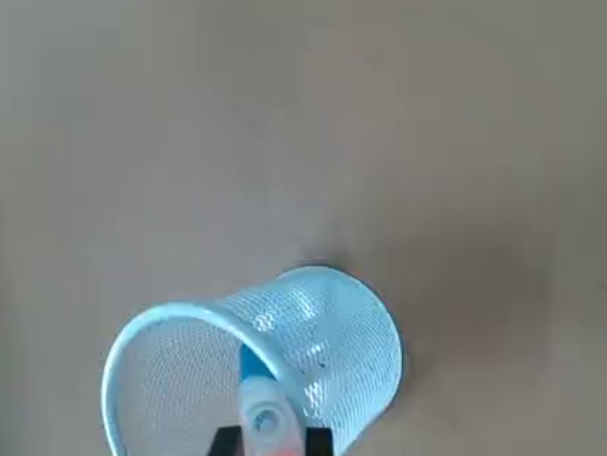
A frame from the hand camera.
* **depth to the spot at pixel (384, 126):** 0.24 m
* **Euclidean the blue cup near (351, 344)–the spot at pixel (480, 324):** 0.06 m
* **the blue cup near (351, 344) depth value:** 0.21 m
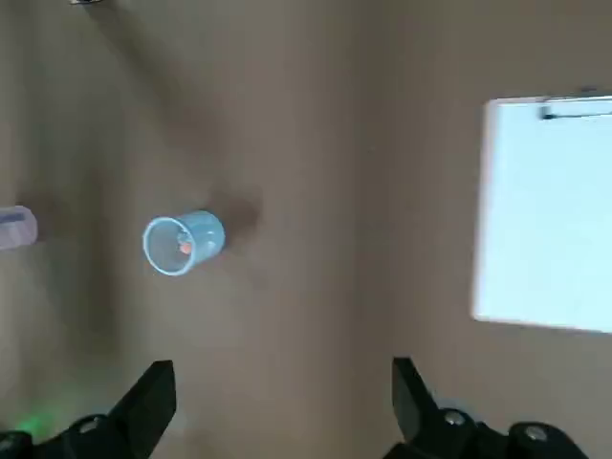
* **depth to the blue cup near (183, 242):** 0.60 m
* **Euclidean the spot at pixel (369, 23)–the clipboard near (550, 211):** 0.35 m
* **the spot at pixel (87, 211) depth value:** 0.71 m
